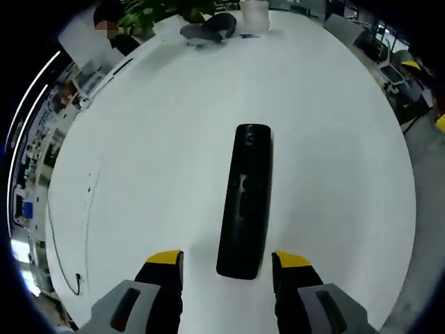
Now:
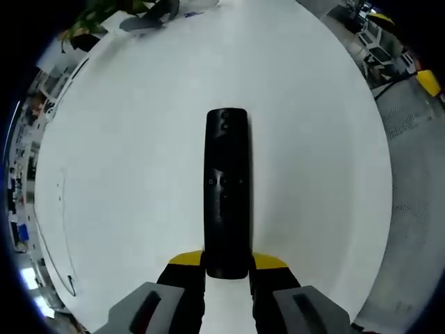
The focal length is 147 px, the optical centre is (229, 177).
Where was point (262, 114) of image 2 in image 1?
[337, 140]
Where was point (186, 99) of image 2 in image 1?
[276, 114]
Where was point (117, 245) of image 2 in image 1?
hidden
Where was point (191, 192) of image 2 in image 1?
[289, 199]
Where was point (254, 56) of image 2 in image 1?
[321, 88]
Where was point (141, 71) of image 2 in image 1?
[215, 77]
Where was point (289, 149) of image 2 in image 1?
[356, 169]
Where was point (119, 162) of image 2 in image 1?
[198, 161]
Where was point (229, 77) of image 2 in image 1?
[308, 104]
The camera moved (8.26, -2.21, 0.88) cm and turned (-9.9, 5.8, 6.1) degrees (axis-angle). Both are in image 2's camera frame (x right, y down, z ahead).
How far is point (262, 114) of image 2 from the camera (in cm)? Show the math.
Same point in image 1: (337, 140)
Lens distortion: too large to triangulate
Estimated depth ≈ 14.1 cm
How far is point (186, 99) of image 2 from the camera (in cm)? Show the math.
Same point in image 1: (276, 114)
Lens distortion: too large to triangulate
Estimated depth ≈ 14.8 cm
